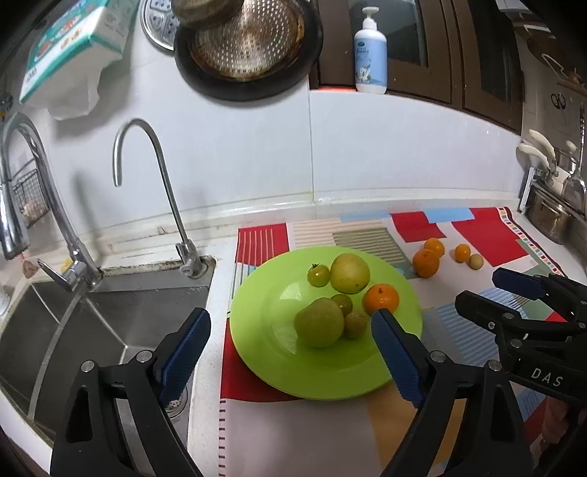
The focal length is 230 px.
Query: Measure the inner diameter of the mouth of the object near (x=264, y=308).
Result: 202 mm
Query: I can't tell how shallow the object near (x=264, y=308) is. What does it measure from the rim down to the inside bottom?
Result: 16 mm
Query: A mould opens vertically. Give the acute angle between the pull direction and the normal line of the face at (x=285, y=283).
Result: 13°
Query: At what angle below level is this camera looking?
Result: 34°
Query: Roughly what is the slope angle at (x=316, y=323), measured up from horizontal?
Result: 38°
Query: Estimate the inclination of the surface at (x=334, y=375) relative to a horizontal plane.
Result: 20°
